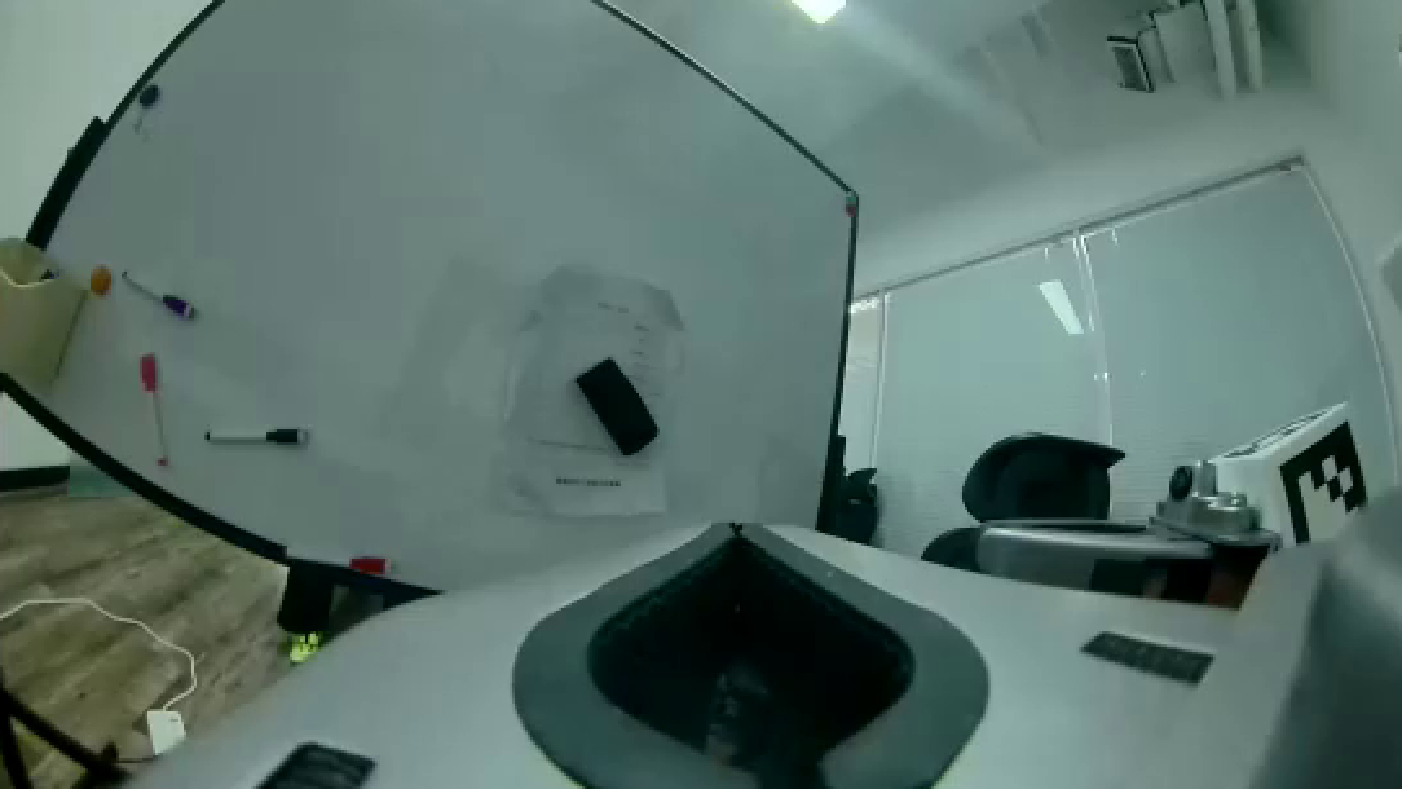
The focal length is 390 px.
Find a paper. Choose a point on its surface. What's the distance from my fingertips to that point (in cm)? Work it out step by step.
Where the fingertips would meet: pixel (757, 519), depth ~ 11.0 cm
Paper: pixel (562, 464), depth ~ 43.7 cm
Forward = object depth - fingertip depth = 43.7 - 11.0 = 32.7 cm
Right of the fingertips ~ -21.0 cm
Down from the fingertips ~ 9.7 cm
Straight-line distance = sqrt(forward**2 + right**2 + down**2) = sqrt(32.7**2 + (-21.0)**2 + 9.7**2) = 40.1 cm
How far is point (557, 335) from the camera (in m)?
0.460
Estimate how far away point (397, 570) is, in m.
0.305
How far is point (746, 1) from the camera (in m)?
2.006
